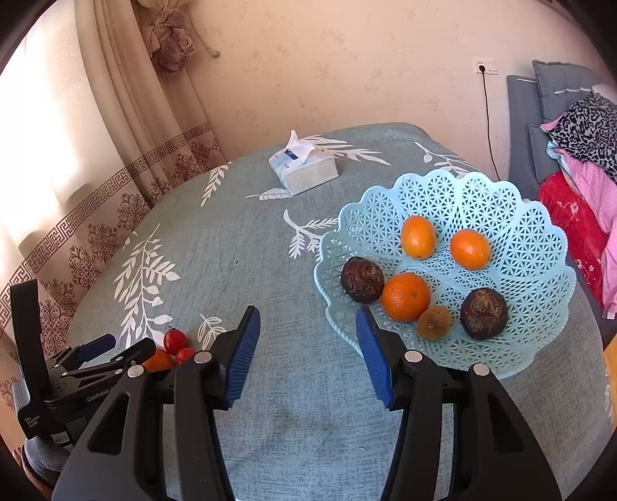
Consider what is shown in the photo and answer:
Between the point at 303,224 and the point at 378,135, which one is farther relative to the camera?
the point at 378,135

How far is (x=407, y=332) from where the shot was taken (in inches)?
6.43

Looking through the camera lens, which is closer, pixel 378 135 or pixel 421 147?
pixel 421 147

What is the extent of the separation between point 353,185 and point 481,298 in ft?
0.859

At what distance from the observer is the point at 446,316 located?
14.3 centimetres

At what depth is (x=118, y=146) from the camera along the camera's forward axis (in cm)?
50.6

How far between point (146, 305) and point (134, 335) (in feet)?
0.181

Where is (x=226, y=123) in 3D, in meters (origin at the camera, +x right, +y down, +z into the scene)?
(-0.410, -0.668, 1.043)

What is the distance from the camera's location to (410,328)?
0.166 m

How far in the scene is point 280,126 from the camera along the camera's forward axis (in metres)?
1.062

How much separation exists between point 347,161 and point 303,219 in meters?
0.181

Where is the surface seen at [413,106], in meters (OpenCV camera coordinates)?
(0.539, -0.730, 0.934)

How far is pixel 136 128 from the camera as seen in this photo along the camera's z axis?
0.553m

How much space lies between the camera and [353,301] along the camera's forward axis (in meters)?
0.179

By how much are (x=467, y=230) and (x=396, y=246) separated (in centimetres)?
7.7

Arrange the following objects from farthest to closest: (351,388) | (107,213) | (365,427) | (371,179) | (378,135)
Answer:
(107,213) > (378,135) > (371,179) > (351,388) > (365,427)

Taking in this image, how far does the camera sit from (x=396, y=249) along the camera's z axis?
22.9 centimetres
